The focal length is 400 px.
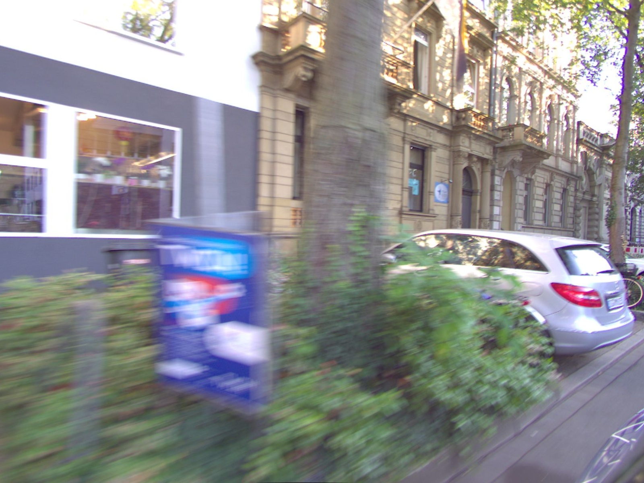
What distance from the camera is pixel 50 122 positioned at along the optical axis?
21.0 feet

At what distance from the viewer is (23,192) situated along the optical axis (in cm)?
635

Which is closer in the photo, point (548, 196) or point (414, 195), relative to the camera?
point (414, 195)

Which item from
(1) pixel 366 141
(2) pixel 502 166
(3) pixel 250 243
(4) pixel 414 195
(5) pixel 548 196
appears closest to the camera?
(3) pixel 250 243

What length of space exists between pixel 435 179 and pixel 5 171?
12.1m

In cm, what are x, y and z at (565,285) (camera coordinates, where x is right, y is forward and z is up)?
(257, 435, -44)

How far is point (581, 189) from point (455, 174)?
13.7 m

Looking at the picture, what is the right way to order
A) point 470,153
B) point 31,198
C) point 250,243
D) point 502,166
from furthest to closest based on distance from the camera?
point 502,166 > point 470,153 > point 31,198 > point 250,243

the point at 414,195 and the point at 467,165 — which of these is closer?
the point at 414,195

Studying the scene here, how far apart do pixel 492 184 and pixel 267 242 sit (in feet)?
54.5

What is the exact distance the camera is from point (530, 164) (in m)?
18.1

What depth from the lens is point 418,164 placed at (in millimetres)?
13982

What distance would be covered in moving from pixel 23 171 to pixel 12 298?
13.4ft

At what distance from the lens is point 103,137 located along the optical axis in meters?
9.37

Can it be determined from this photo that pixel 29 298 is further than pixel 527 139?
No

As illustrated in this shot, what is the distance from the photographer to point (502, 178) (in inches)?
672

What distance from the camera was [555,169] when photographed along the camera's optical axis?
831 inches

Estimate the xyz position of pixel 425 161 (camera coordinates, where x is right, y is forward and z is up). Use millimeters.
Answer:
(3627, 14174, 2716)

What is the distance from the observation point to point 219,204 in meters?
2.11

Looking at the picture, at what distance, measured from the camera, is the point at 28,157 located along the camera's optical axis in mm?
6249

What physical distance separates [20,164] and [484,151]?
1481 cm

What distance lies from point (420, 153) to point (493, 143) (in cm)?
376

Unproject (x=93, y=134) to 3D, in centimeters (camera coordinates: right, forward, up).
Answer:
(-544, 926, 245)
